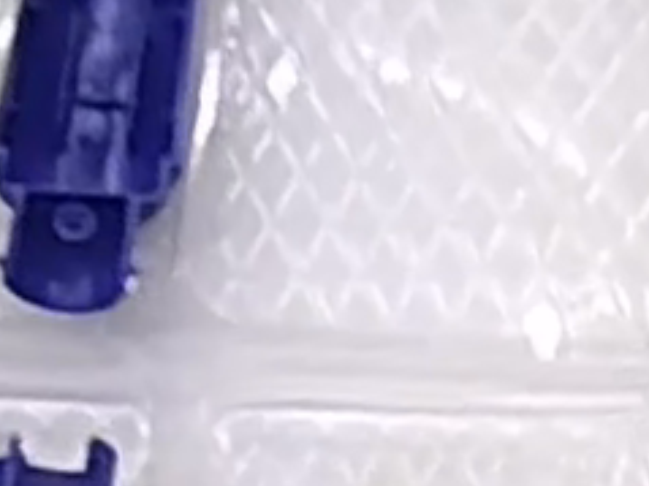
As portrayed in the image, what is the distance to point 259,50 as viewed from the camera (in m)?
0.42

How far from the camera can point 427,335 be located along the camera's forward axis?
38.5 centimetres

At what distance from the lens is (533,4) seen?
0.42 m

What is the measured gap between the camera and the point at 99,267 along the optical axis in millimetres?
380

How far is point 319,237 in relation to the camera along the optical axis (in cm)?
39.6

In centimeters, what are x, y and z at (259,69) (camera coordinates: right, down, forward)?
(-1.4, -3.7, 41.5)

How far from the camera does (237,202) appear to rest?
0.40m

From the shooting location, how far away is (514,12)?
42.0 cm

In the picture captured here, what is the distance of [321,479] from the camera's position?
0.38 m

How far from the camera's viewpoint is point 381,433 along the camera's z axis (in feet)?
1.24
